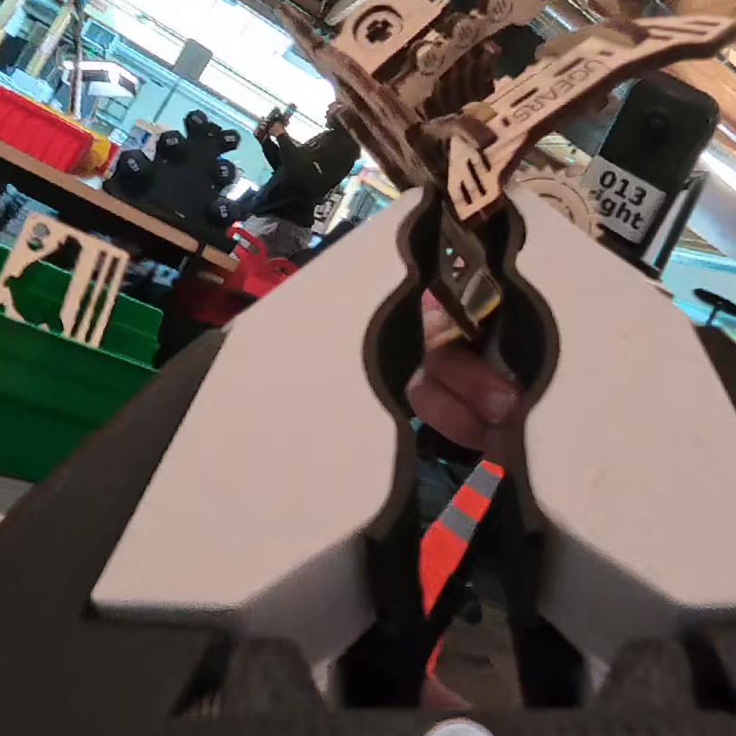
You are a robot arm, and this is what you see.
Operator: the depth at the surface at (276,582)? Report lengths in inches. A rough figure will do. Digits only.
Robot: 3
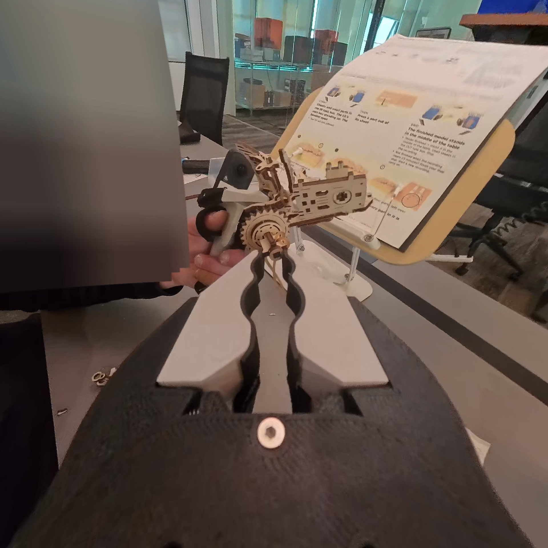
Operator: the depth at the surface at (263,145)? Report lengths in inches. A rough figure will do. Digits only.
Robot: 136
